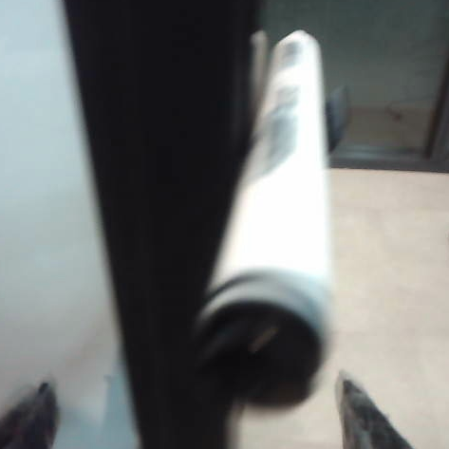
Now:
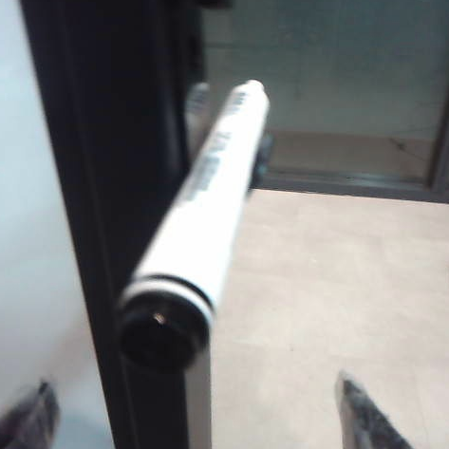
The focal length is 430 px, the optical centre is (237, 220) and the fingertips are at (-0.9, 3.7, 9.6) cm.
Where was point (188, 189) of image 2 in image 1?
[260, 159]
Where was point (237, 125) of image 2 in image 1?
[301, 78]
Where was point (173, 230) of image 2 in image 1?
[253, 213]
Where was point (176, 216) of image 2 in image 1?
[254, 196]
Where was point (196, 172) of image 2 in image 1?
[266, 137]
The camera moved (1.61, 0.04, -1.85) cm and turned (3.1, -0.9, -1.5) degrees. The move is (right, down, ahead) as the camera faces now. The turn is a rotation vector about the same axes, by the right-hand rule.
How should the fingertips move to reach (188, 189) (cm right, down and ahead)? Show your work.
Match in image 1: (260, 159)
Lens distortion: small
Corrected for the turn = (260, 159) rotated by (-3.1, 0.9, 1.5) degrees = (268, 183)
Shift in x = 268 − 188 = 80 px
Pixels from centre = 268 − 237 = 31 px
Depth = (focal length × move right − pixels from centre × move ahead) ÷ shift = (430 × 1.61 − 31 × (-1.85)) ÷ 80 = (692.3 − (-57.35)) ÷ 80 = 749.65 ÷ 80 = 9.4 cm
Right of the camera = (x − centre x) × depth ÷ focal length = (188 − 237) × 9.4 ÷ 430 = -1.1 cm
Down from the camera = (y − centre y) × depth ÷ focal length = (189 − 220) × 9.4 ÷ 430 = -0.7 cm
Offset = (right, down, depth) − fingertips = (-1.1, -0.7, 9.4) − (-0.9, 3.7, 9.6) = (-0.2, -4.4, -0.2) cm
Between the fingers? no
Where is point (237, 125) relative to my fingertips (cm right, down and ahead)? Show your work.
Match in image 1: (301, 78)
Lens distortion: small
Corrected for the turn = (301, 78) rotated by (-3.1, 0.9, 1.5) degrees = (310, 105)
Shift in x = 310 − 237 = 73 px
Pixels from centre = 310 − 237 = 73 px
Depth = (focal length × move right − pixels from centre × move ahead) ÷ shift = (430 × 1.61 − 73 × (-1.85)) ÷ 73 = (692.3 − (-135.05)) ÷ 73 = 827.35 ÷ 73 = 11.3 cm
Right of the camera = (x − centre x) × depth ÷ focal length = (237 − 237) × 11.3 ÷ 430 = 0.0 cm
Down from the camera = (y − centre y) × depth ÷ focal length = (125 − 220) × 11.3 ÷ 430 = -2.5 cm
Offset = (right, down, depth) − fingertips = (0.0, -2.5, 11.3) − (-0.9, 3.7, 9.6) = (0.9, -6.2, 1.7) cm
Between the fingers? no
